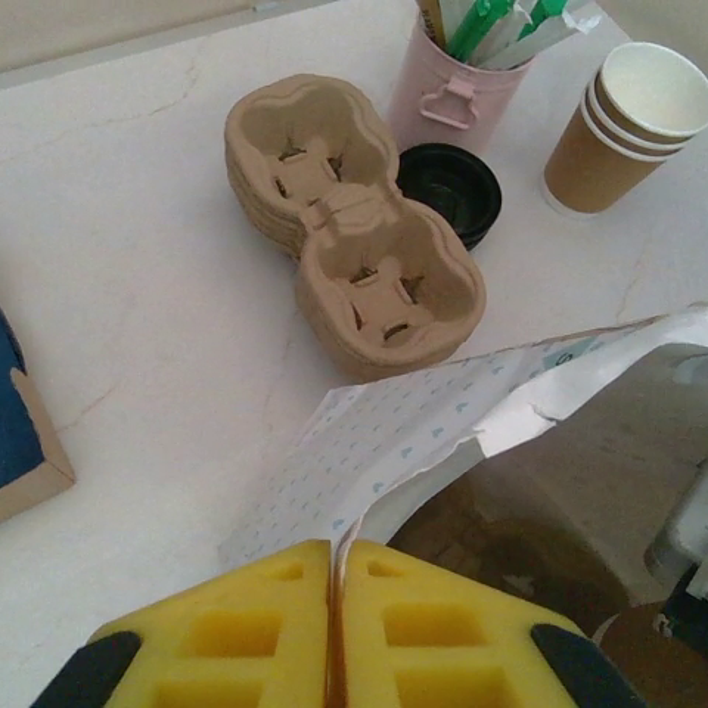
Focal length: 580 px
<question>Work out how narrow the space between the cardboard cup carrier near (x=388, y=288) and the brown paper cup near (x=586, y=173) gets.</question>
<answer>about 15.0 centimeters</answer>
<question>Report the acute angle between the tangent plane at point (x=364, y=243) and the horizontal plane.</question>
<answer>about 75°</answer>
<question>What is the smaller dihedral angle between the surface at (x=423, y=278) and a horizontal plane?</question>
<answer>about 72°</answer>
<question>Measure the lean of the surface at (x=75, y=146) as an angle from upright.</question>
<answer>about 90°</answer>
